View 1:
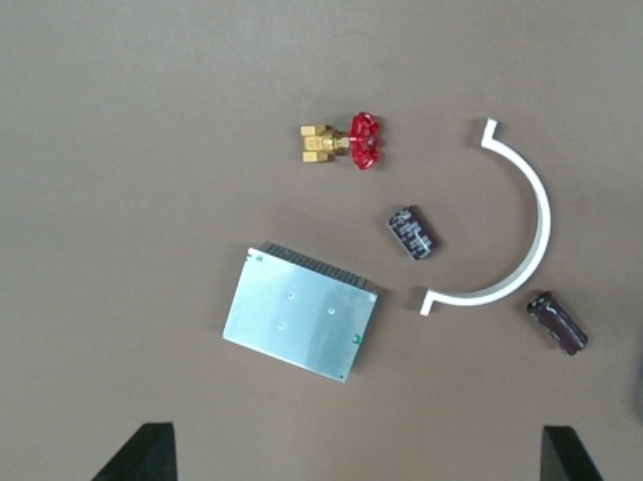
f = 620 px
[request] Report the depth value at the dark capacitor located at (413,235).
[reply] 579 mm
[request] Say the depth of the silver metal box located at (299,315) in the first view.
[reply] 607 mm
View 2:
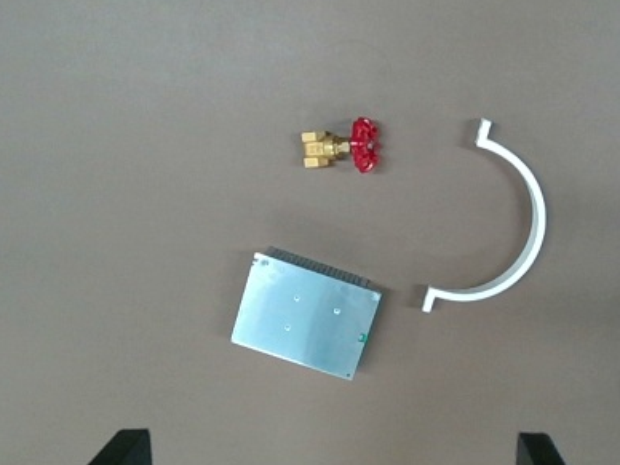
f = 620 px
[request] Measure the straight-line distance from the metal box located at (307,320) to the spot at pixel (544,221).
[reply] 251 mm
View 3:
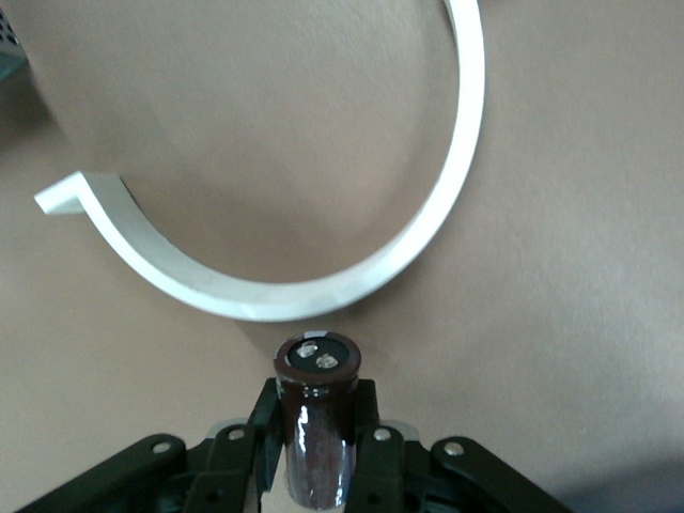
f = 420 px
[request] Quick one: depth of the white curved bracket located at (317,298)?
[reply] 159 mm
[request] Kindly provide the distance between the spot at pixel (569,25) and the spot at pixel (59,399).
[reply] 296 mm
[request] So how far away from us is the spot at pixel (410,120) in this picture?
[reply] 156 mm
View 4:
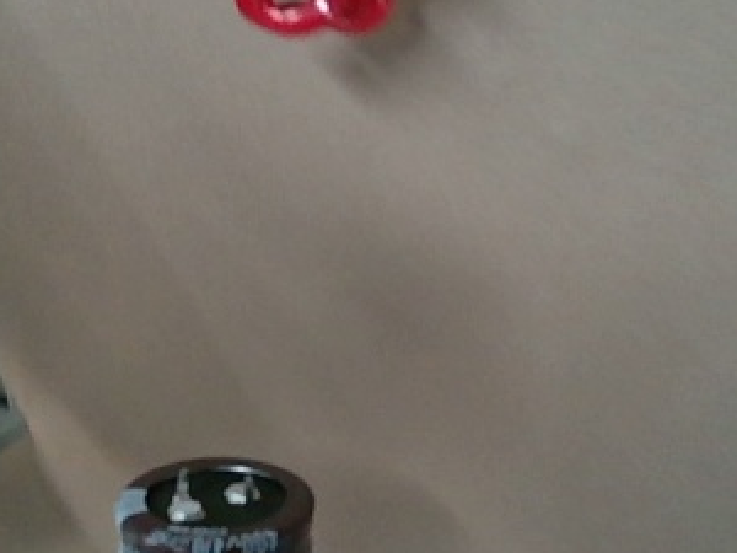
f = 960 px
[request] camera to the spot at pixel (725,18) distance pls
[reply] 161 mm
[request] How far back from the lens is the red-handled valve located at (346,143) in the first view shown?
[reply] 577 mm
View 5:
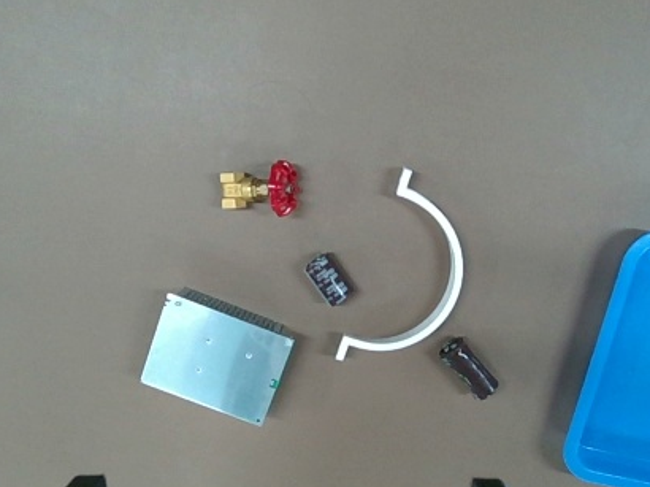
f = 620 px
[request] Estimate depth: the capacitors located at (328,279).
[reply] 592 mm
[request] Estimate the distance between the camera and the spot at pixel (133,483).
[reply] 661 mm
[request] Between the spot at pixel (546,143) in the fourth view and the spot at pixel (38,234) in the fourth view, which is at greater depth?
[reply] The spot at pixel (38,234) in the fourth view
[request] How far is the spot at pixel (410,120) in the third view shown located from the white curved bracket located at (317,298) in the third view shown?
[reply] 76 mm
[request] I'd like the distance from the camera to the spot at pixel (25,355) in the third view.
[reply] 224 mm
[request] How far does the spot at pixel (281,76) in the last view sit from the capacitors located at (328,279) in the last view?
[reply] 198 mm
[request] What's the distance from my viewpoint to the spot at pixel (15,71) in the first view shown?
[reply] 643 mm
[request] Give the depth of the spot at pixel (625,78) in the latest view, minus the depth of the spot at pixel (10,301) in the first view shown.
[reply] -124 mm
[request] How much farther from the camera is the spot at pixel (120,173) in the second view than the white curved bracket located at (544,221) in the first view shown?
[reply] 100 mm
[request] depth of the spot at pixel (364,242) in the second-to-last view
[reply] 184 mm
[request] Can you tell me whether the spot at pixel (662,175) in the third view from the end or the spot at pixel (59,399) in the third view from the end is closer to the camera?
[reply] The spot at pixel (662,175) in the third view from the end
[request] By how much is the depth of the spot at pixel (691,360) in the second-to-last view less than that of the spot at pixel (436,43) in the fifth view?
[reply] 409 mm
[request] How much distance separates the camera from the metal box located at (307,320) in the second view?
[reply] 620 mm
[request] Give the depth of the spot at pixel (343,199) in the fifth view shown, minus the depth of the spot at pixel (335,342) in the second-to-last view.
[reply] 417 mm
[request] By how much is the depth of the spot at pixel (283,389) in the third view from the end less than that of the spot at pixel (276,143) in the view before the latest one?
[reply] 53 mm
